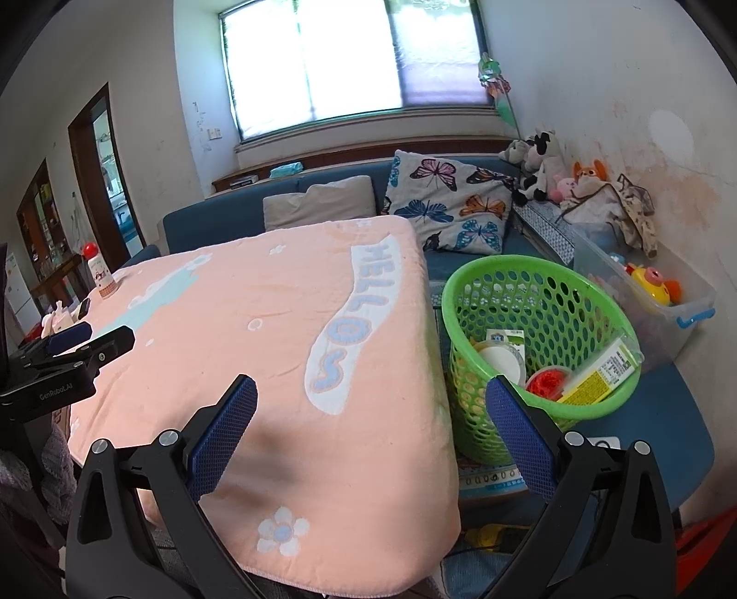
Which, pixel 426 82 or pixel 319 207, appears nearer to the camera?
pixel 319 207

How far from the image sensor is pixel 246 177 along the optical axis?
5.183ft

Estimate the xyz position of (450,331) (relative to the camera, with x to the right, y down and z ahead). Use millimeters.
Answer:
(76, 33, 264)

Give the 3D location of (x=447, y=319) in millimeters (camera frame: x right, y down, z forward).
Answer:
(76, 22, 276)

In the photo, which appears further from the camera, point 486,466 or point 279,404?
point 486,466

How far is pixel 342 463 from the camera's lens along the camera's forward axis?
205 mm

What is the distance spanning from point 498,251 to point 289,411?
3.434 ft

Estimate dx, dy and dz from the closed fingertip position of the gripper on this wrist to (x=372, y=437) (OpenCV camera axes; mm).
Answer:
(0, 85, 95)

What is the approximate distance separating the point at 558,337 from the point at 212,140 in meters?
2.204

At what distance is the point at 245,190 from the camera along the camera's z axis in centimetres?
139.2

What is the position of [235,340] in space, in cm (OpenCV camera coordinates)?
(-19.1, 6.1, 36.1)

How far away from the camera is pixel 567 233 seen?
0.798m

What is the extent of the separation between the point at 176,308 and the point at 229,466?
0.392 m

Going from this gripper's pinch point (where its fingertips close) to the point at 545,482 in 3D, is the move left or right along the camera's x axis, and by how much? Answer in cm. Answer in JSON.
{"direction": "right", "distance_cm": 4.8}

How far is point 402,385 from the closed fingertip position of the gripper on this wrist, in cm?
14.9

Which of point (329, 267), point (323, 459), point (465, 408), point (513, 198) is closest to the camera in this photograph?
point (323, 459)

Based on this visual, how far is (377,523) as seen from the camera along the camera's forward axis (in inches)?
6.28

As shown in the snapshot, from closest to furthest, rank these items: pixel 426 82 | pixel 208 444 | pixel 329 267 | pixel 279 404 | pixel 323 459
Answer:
pixel 208 444
pixel 323 459
pixel 279 404
pixel 329 267
pixel 426 82

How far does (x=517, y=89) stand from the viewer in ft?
3.767

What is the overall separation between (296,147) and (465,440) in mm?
2129

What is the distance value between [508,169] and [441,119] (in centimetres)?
82.3

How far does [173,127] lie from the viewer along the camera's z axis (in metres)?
1.259

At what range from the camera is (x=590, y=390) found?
0.749 ft

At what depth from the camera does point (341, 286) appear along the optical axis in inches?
17.29

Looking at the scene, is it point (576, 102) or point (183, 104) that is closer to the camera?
point (576, 102)

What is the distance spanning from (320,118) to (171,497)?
2.292 metres

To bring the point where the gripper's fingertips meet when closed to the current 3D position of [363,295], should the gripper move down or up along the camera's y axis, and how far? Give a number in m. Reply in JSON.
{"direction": "up", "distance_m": 0.039}
